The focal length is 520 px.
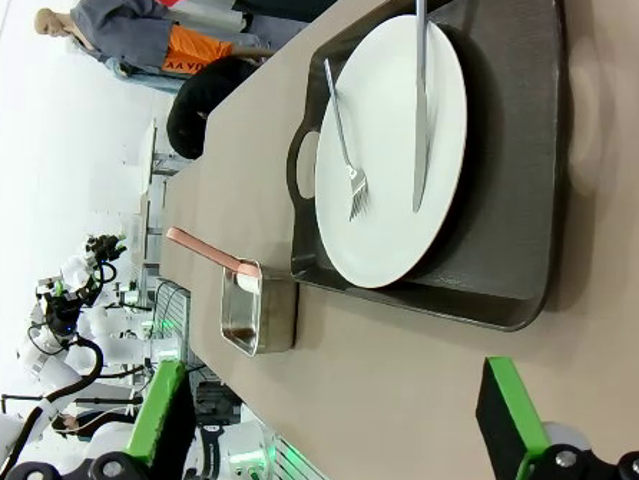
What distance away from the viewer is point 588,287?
286 millimetres

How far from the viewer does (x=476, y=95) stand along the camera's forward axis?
39.1cm

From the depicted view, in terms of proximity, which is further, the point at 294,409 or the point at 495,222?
the point at 294,409

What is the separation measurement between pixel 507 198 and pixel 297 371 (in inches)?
15.79

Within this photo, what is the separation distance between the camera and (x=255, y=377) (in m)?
0.796

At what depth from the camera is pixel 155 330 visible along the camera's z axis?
8.714ft

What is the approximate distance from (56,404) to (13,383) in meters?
3.895

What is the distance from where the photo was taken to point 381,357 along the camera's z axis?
0.487 meters

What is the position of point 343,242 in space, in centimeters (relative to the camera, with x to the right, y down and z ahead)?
(2.4, 0.3, 52.6)

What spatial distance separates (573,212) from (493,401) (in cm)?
22.3

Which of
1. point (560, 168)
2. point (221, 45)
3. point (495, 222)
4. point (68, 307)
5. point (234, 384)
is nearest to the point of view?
point (560, 168)

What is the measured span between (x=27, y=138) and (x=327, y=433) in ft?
15.661

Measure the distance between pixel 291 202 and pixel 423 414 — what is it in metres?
0.385

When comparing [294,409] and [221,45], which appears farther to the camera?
[221,45]

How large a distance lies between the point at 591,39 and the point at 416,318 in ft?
0.881

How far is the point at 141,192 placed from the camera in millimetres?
4778

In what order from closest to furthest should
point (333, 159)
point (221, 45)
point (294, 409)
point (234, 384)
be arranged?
point (333, 159) → point (294, 409) → point (234, 384) → point (221, 45)

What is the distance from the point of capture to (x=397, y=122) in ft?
1.540

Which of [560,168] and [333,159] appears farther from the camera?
[333,159]

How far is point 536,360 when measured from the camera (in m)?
0.317

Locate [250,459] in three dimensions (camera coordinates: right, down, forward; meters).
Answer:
(-0.158, 0.484, 1.077)

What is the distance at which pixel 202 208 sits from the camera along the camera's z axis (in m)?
1.239

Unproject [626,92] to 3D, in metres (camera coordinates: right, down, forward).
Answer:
(0.184, -0.089, 0.266)
